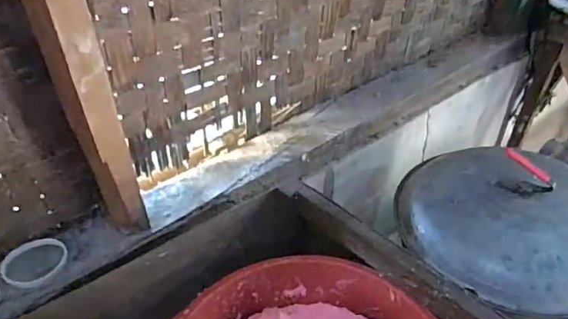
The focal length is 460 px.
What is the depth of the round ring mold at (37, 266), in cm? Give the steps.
Edge pixels: (3, 281), (65, 245)
True size ~ 10.8 cm
Size in pixels = sqrt((65 - 3)**2 + (281 - 245)**2) = 72 px
Distance = focal length * true size / size in pixels = 460 * 10.8 / 72 = 69.0 cm
